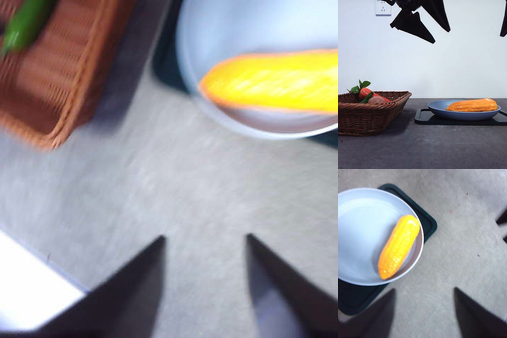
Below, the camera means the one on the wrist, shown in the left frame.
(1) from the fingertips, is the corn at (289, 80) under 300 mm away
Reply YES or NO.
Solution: YES
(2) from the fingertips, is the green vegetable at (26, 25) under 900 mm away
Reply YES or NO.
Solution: YES
